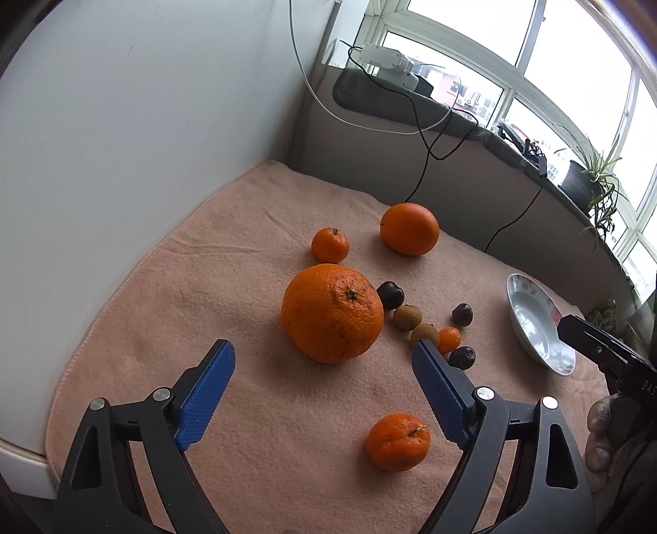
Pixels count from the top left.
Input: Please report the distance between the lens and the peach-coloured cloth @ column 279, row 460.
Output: 11.7 cm
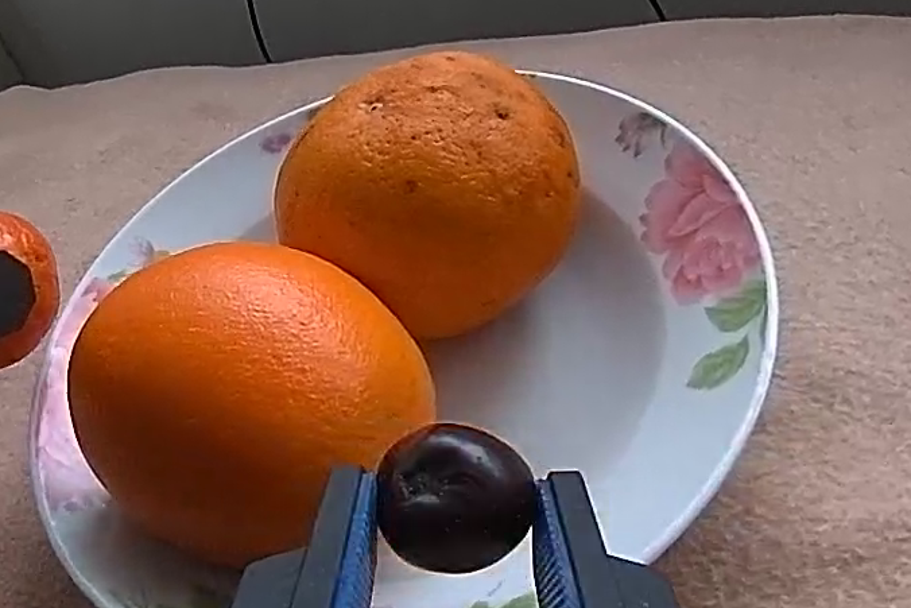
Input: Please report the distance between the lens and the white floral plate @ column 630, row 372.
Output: 17.6 cm
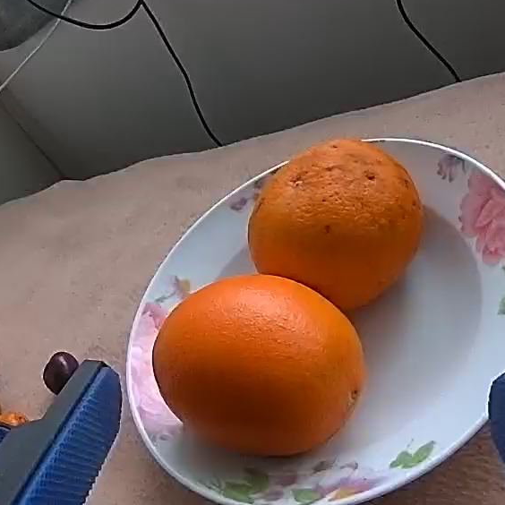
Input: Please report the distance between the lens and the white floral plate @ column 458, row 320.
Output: 20.1 cm
